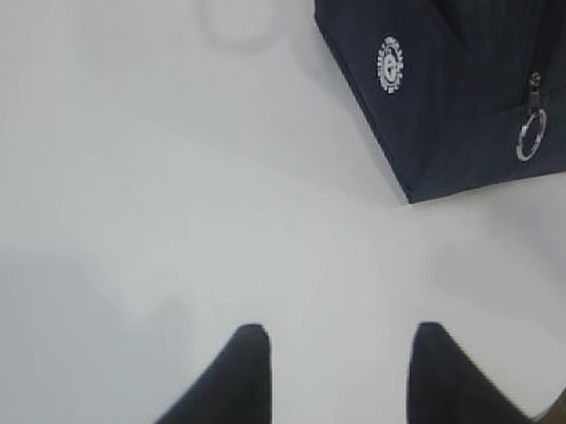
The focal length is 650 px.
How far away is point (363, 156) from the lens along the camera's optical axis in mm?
472

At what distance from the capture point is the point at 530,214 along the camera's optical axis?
1.413 feet

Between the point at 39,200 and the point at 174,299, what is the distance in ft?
0.430

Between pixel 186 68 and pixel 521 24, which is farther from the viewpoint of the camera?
pixel 186 68

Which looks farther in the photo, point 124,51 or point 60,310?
point 124,51

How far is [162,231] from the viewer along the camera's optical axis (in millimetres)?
449

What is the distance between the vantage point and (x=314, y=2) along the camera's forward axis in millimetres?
543

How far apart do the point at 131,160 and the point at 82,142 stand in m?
0.045

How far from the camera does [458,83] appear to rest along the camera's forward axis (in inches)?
14.04

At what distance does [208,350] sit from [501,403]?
320mm

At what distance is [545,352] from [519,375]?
0.022 meters

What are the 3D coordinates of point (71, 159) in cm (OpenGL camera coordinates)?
(-15.4, 3.9, -49.2)

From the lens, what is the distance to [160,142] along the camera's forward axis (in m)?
0.496

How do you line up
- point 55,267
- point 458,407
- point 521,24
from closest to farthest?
point 458,407 → point 521,24 → point 55,267

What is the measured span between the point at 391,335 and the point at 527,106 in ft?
0.517

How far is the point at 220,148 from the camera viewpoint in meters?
0.488

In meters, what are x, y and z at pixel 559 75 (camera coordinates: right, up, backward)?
(0.160, 0.079, -0.370)

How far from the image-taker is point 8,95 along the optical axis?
535 millimetres

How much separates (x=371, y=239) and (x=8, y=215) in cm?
24.9

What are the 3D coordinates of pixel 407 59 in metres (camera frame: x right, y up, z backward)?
(0.076, 0.093, -0.392)

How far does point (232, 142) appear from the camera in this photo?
0.490 meters

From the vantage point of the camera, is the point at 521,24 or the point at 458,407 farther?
the point at 521,24

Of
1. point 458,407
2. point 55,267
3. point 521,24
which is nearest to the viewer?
point 458,407
